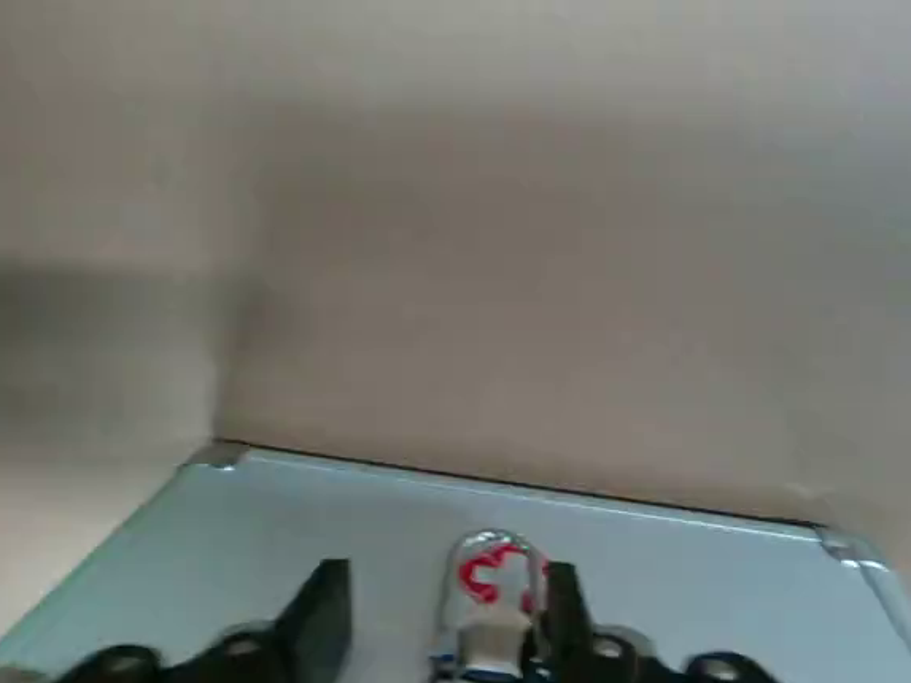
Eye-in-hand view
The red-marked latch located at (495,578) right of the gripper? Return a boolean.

True

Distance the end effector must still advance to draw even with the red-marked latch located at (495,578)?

The red-marked latch located at (495,578): 16 millimeters.

